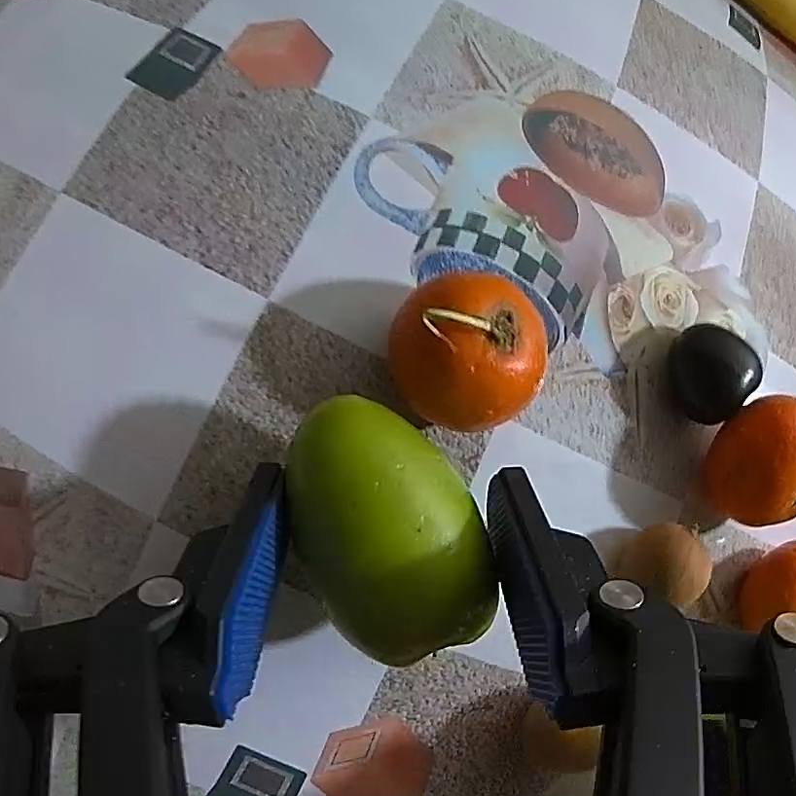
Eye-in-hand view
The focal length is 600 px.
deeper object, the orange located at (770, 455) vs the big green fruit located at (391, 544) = orange
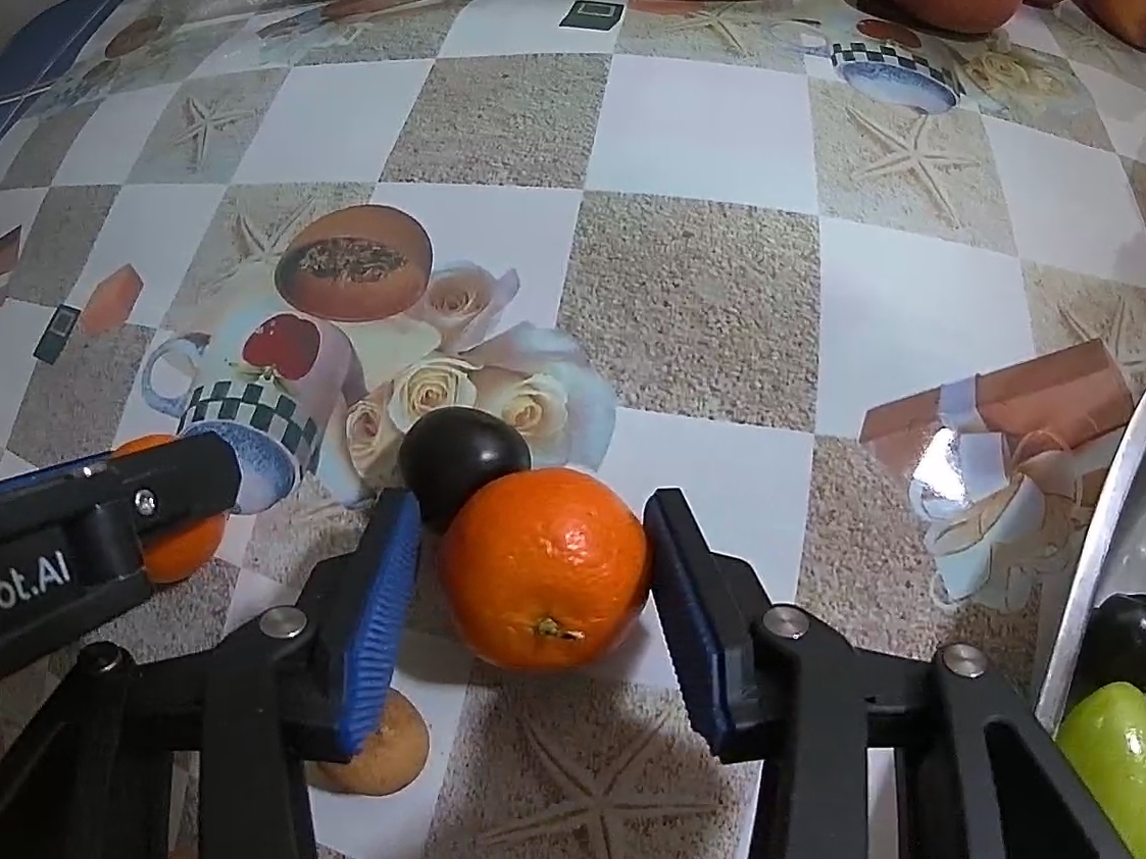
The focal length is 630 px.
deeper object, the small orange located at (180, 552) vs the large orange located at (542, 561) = small orange
